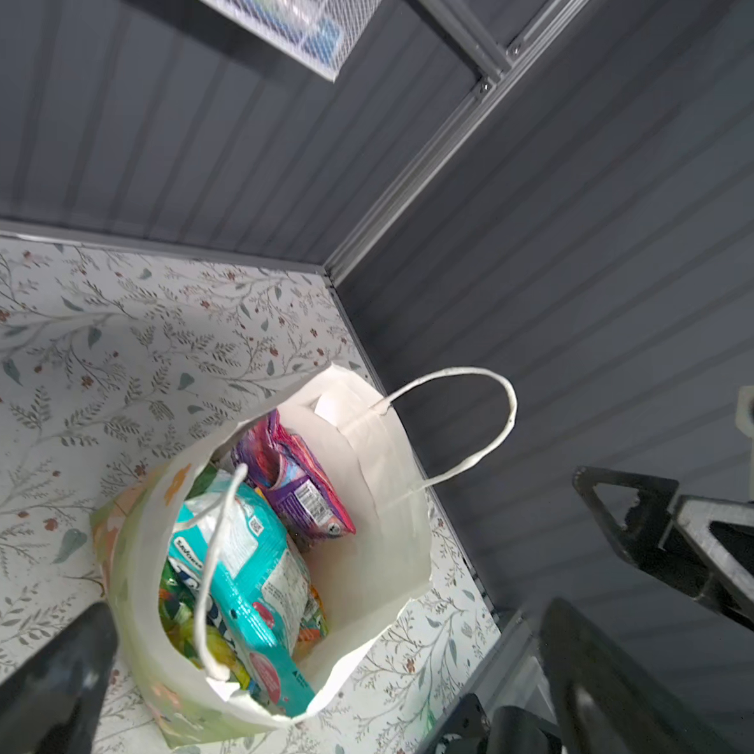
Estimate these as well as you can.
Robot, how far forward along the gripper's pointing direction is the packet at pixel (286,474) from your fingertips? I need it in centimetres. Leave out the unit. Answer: 22.6
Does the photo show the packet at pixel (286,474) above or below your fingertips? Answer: Above
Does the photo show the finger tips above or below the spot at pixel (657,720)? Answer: Above
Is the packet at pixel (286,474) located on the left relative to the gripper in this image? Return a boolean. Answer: True
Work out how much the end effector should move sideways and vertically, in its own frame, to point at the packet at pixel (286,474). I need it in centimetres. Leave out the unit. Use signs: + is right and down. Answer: -3.0, 13.7
